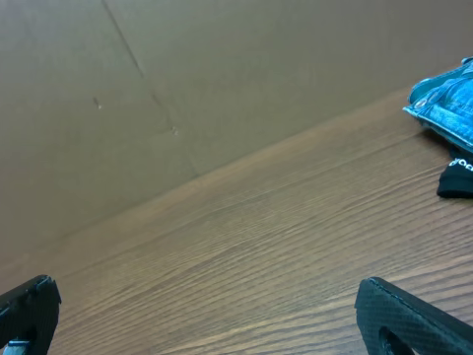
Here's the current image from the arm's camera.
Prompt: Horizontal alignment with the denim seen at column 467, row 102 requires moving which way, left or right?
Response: right

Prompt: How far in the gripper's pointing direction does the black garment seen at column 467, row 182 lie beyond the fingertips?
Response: approx. 19.9 cm

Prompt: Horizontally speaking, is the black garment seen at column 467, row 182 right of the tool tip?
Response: yes

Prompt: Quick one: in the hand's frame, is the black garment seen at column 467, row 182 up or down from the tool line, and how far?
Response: 5.8 cm down

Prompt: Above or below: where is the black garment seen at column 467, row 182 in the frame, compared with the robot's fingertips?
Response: above

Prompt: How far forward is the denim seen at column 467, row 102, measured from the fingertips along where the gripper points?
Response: approx. 26.1 cm

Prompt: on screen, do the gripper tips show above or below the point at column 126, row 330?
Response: above

